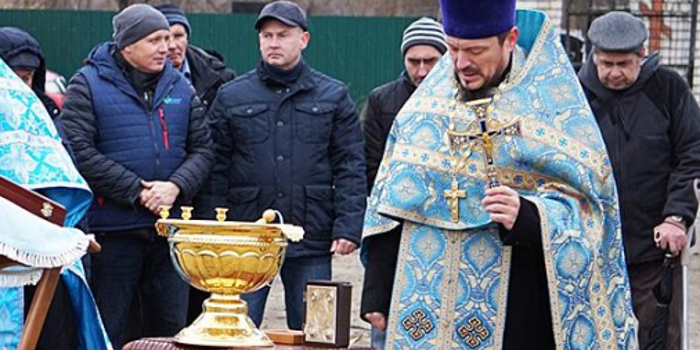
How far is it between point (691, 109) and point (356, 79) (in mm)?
16422

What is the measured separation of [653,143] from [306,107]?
153 centimetres

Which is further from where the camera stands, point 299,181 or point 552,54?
point 299,181

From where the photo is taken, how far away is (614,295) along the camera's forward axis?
487 cm

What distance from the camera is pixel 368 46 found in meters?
23.3

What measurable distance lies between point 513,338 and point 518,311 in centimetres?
8

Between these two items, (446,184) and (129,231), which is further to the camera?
(129,231)

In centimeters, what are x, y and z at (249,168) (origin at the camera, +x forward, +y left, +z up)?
(721, 45, 3)

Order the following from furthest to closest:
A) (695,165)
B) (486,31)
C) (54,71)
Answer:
(54,71)
(695,165)
(486,31)

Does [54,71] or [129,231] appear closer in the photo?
[129,231]

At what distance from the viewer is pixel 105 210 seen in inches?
272

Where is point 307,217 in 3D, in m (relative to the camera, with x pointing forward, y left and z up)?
(7.21, 0.19, -0.19)

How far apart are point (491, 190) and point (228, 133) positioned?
289 centimetres

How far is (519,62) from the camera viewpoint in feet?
15.7

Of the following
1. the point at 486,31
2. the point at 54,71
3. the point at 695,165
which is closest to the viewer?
the point at 486,31

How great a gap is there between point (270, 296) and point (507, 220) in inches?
277

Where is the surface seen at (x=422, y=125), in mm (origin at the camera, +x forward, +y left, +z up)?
(4813, -215, 147)

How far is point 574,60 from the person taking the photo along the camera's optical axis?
21.3 m

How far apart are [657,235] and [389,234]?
87.5 inches

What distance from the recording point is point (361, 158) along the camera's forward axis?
735 cm

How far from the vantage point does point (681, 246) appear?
6.78 m

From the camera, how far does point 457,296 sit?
4.72 m

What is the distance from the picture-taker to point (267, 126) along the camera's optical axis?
23.7ft
